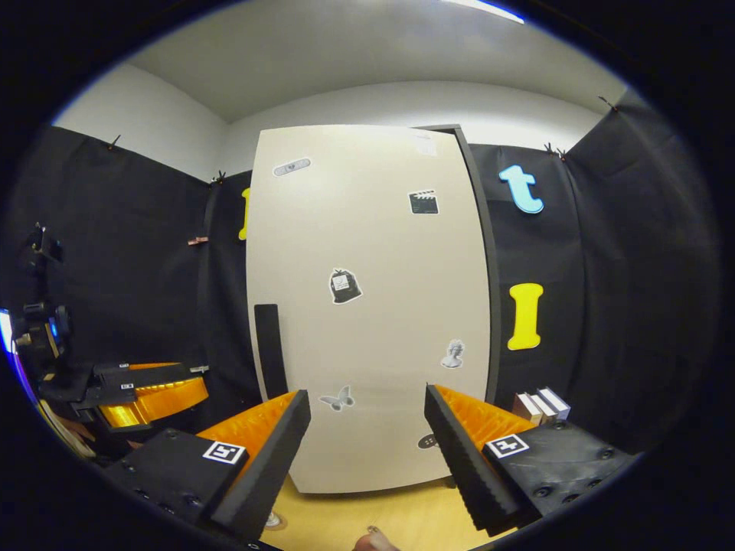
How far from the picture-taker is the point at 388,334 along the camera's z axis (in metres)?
0.37

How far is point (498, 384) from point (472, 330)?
0.80 meters

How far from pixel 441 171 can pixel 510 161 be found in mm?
946

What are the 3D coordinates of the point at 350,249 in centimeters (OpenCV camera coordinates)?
(-2.7, -4.7, 38.4)

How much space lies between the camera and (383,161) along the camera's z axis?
397 millimetres

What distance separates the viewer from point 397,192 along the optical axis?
39.1cm

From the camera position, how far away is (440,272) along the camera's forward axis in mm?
377

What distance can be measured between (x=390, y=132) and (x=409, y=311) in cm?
37.8

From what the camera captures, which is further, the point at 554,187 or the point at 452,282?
the point at 554,187

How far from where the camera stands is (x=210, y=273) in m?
1.06

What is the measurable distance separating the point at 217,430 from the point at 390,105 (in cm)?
172.7

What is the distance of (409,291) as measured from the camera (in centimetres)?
37.5

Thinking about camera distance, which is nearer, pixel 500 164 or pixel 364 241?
pixel 364 241

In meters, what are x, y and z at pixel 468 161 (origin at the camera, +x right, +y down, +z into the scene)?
(0.192, -0.245, 0.392)

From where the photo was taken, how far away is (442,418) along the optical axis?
107mm

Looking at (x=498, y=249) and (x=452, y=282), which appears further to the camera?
(x=498, y=249)

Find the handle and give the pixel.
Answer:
(269, 341)

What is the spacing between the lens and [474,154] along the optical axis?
1026 millimetres

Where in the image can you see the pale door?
[368,305]
